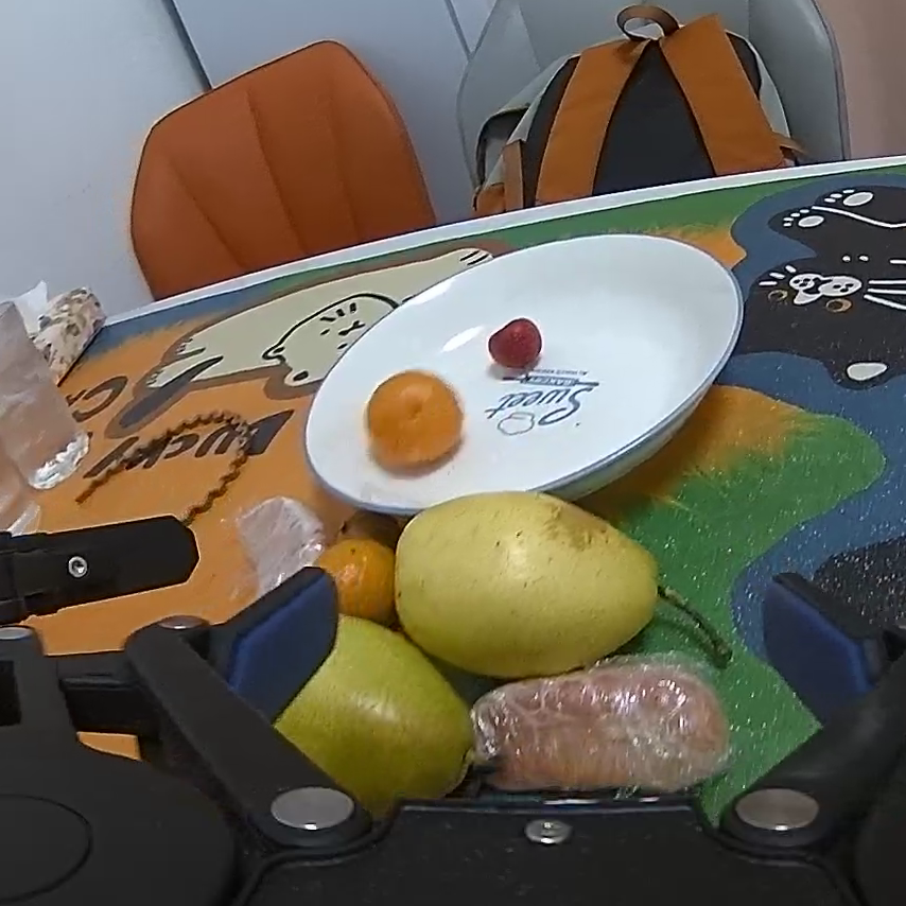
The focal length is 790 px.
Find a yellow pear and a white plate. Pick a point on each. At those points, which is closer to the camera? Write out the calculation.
Yellow pear: pixel (503, 582), depth: about 21.7 cm
White plate: pixel (639, 319), depth: about 38.6 cm
Compare the depths: 21.7 < 38.6
Answer: yellow pear
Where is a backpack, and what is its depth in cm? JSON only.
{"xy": [674, 104], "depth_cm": 76.5}
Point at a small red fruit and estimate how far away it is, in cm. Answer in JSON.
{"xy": [515, 348], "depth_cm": 38.8}
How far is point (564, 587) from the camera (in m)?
0.219
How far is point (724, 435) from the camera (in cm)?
32.2
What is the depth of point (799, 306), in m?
0.380
